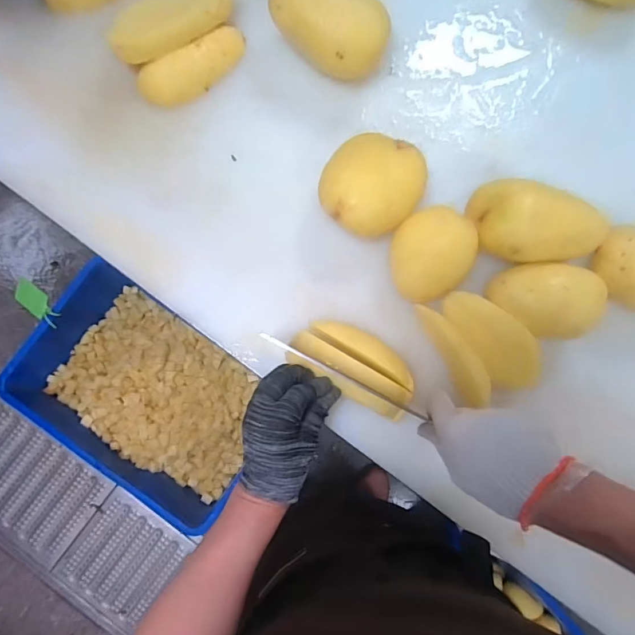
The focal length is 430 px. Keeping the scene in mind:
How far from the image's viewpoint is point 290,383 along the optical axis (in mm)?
389

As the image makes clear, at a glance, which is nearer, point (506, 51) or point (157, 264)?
point (157, 264)

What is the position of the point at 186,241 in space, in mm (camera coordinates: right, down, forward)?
(-142, -80, 469)

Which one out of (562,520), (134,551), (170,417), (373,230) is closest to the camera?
(562,520)

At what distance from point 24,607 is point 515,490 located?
64.23 inches

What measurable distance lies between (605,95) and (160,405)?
1076 millimetres

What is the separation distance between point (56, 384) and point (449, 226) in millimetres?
1200

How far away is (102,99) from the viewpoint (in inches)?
19.52

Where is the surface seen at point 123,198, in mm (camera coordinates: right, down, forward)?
(-211, -128, 472)

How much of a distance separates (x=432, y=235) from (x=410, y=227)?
0.078 feet

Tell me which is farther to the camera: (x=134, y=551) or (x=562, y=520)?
(x=134, y=551)

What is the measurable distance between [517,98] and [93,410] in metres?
1.152

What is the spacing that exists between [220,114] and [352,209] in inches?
7.99

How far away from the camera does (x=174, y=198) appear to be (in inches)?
18.68

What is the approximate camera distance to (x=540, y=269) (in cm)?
44.8

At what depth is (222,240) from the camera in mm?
476

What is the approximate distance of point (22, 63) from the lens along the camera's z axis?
1.614 ft

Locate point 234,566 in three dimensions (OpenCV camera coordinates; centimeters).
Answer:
(-6.9, 20.6, 34.2)

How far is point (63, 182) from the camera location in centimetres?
47.6

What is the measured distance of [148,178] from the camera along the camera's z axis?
0.479m

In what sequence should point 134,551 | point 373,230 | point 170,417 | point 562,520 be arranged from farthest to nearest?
point 134,551 > point 170,417 > point 373,230 > point 562,520

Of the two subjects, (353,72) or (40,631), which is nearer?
(353,72)

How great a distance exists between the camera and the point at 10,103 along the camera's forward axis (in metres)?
0.486
